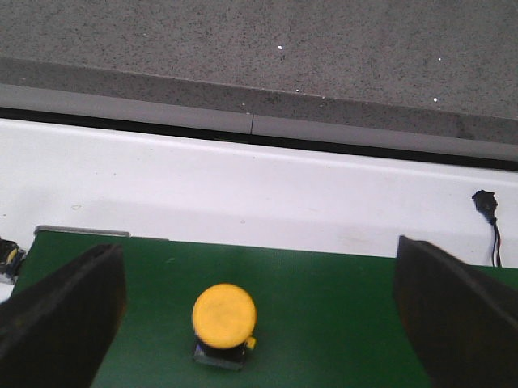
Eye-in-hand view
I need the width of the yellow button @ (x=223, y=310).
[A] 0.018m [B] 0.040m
B
